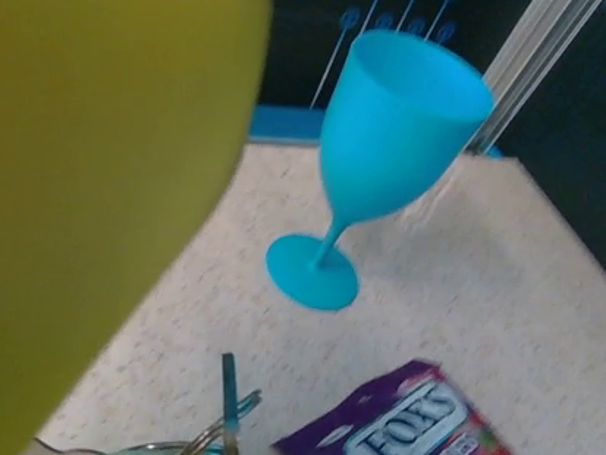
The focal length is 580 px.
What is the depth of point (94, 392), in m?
0.329
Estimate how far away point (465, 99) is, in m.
0.322
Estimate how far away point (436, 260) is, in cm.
48.7
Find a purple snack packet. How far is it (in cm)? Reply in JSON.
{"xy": [405, 454], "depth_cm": 32.5}
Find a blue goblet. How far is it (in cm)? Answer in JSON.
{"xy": [408, 103], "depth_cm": 28.1}
